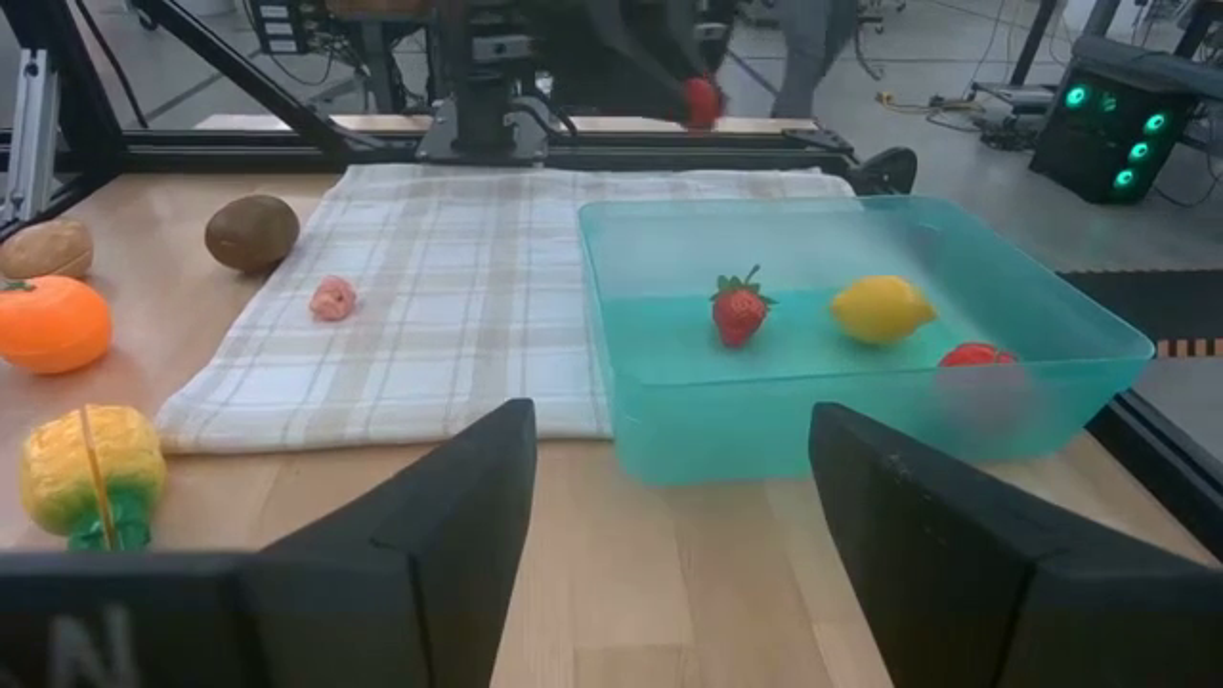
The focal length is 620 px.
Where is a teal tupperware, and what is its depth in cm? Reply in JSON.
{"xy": [711, 402], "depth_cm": 25.9}
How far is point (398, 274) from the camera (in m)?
0.448
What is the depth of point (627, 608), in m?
0.251
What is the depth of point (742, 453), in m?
0.286
